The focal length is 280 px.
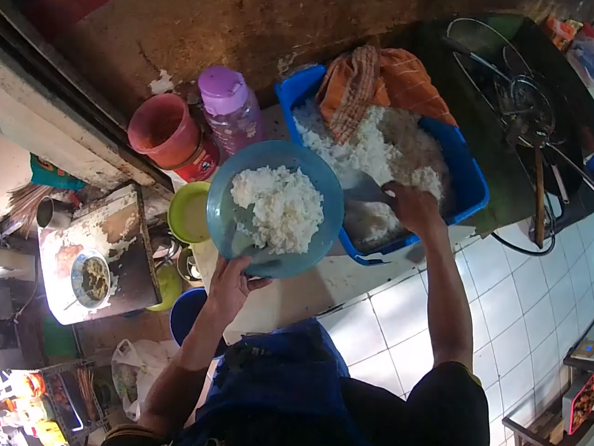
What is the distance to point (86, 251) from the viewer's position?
0.654m

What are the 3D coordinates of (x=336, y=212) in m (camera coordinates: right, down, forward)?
(0.064, -0.017, 0.451)

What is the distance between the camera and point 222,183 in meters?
0.459

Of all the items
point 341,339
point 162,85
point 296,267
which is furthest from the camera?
point 341,339

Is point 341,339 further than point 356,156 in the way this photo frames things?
Yes

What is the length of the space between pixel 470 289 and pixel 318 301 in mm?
1155

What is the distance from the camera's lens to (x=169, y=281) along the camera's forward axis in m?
1.287

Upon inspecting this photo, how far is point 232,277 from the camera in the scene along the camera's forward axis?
0.418 meters

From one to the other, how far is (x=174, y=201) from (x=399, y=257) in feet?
1.798

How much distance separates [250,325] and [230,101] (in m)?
0.487

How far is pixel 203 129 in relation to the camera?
2.009ft

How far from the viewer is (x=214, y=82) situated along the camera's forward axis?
1.432 ft

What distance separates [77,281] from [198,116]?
23.60 inches

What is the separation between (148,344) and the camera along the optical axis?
129.0cm

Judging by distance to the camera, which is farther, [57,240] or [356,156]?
[57,240]

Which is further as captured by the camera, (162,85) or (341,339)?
(341,339)

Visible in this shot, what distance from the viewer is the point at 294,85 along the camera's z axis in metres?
0.582

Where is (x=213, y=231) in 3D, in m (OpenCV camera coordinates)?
(-0.136, 0.014, 0.446)

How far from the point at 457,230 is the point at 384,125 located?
1.002m

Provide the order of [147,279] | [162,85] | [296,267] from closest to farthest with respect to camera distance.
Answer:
[296,267] → [162,85] → [147,279]

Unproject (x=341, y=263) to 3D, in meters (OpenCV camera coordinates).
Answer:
(0.104, 0.095, 0.654)

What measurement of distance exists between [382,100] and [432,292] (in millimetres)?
448

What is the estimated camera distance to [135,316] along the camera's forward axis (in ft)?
4.757
